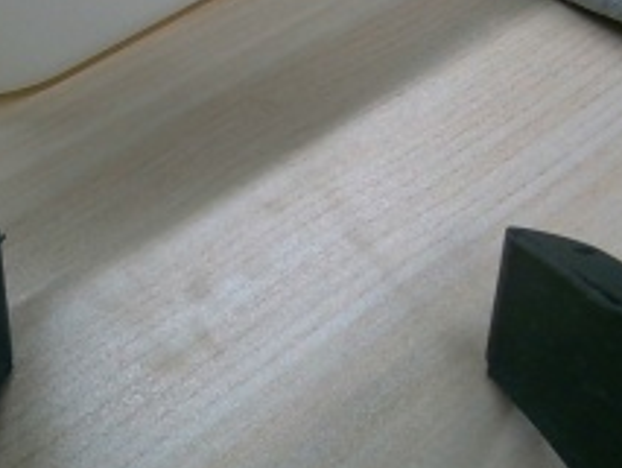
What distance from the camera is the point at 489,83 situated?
0.140m

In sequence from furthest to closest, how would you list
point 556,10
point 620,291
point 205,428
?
1. point 556,10
2. point 205,428
3. point 620,291

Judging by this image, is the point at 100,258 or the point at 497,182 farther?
the point at 497,182

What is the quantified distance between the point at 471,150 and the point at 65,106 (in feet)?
0.264

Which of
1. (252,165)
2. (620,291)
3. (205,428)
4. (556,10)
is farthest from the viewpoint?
(556,10)

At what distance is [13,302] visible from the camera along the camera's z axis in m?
0.100

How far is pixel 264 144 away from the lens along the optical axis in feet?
0.405

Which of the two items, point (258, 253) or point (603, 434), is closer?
point (603, 434)

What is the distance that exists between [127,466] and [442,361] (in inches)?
2.10

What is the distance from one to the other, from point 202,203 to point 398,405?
1.88 inches

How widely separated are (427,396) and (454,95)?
0.063 m

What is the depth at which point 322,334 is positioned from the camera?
0.108m

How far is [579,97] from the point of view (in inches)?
5.59

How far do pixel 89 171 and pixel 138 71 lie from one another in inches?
1.01

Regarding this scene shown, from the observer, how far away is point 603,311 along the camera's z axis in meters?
0.076

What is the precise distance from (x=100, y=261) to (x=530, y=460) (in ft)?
0.248

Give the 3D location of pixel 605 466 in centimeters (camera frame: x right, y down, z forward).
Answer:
(3.2, 2.6, 7.7)

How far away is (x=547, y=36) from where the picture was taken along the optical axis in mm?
149

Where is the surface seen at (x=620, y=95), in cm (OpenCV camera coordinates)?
(6.3, -2.9, 14.4)

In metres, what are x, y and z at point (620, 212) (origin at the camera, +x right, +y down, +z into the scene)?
(0.057, -0.004, 0.129)

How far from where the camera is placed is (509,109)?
137 mm

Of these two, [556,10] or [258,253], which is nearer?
[258,253]

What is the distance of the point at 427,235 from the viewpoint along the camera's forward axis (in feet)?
0.394
